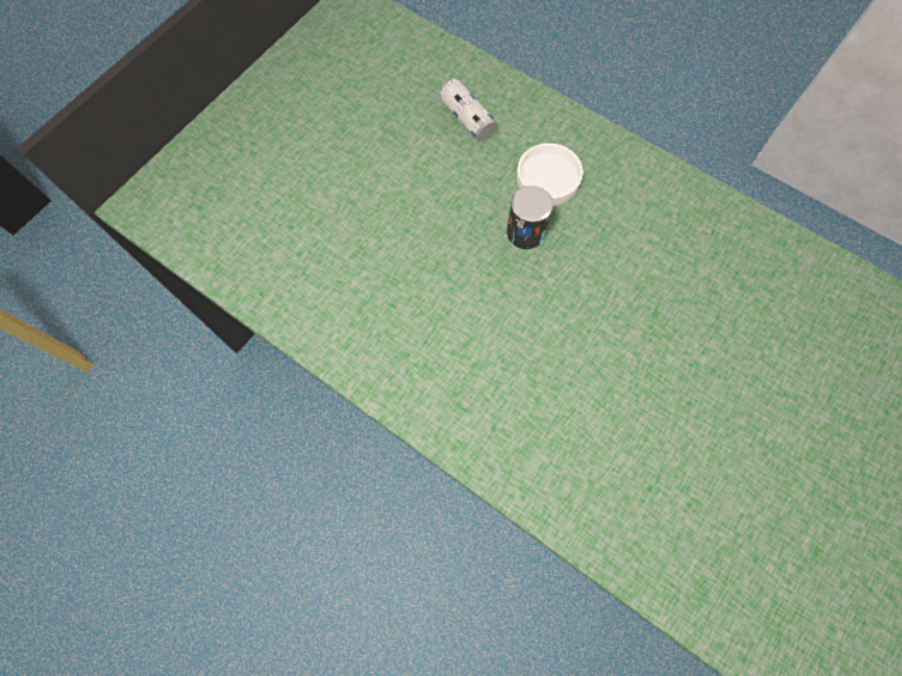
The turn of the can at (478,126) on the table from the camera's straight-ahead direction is 35 deg.
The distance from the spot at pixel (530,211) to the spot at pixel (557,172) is 200 millimetres.
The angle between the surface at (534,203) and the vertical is 90 deg.
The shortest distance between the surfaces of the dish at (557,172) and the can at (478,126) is 86 millimetres.
